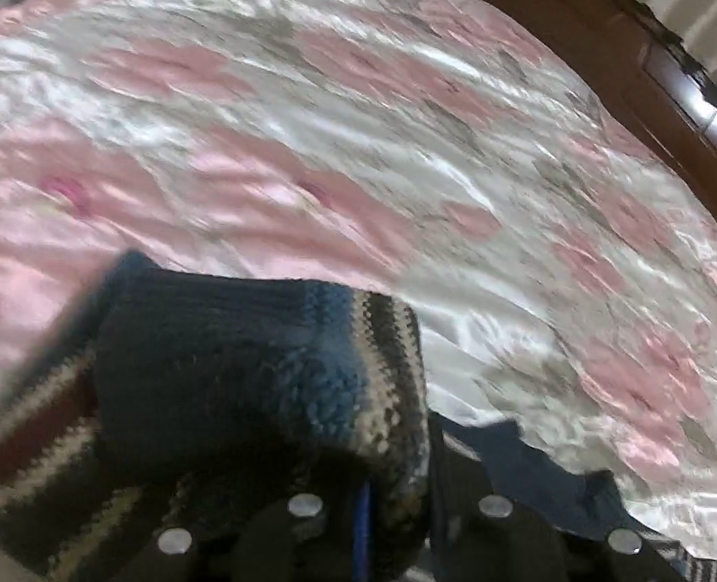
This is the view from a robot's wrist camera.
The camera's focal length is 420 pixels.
Find out if the point at 320,136 is farther than 20 centimetres from the camera
Yes.
how much further is the point at 286,5 than the point at 342,264 from the cam
(Unit: cm) Round it. Just the number.
26
How far into the scene is the point at 109,22, counting from the camera, in cm? Round it. Just the number.
37
Depth order question: does the dark wooden headboard at 637,38 come after the point at 378,69 going away from the camera?
Yes.
Between the dark wooden headboard at 637,38 and the point at 378,69, what's the distance, in cm? Round it. Just the number.
119
If you measured straight from the point at 342,264 to the point at 666,194 with a ruler, what would you get, in cm? Round it. Just the number.
121
Please estimate how far the point at 286,5 lies from the point at 109,22. (Unit: cm) Round it. Just the number.
31
please estimate depth for the point at 666,194
(Unit: cm) Round it. Just the number.
102
